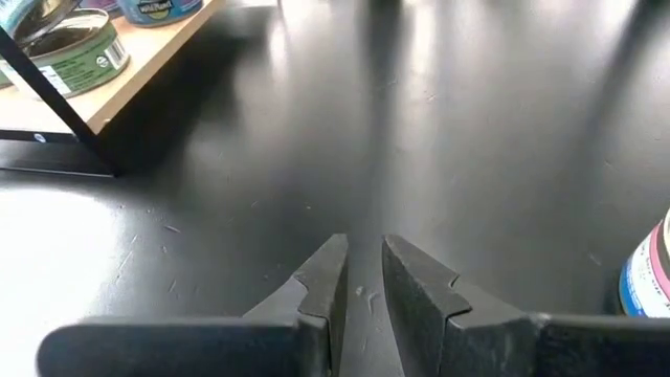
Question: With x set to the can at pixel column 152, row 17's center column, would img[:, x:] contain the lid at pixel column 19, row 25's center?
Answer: no

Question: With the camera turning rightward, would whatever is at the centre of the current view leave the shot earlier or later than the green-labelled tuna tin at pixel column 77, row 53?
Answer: later

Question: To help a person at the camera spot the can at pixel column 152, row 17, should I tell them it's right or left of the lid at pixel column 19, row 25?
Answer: right

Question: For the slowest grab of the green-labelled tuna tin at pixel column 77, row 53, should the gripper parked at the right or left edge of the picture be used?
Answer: right

